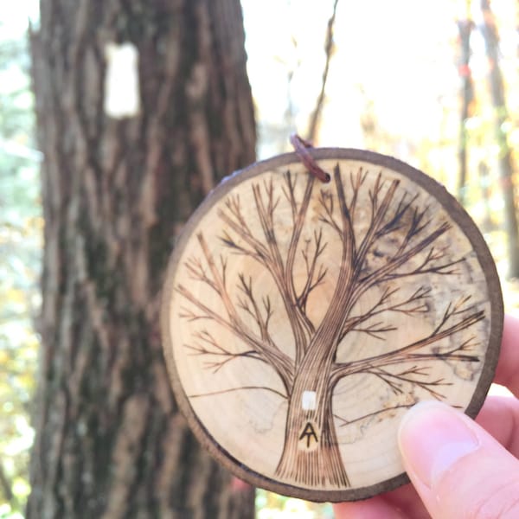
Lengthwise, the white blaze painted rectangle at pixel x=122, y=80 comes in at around 0.15 m.
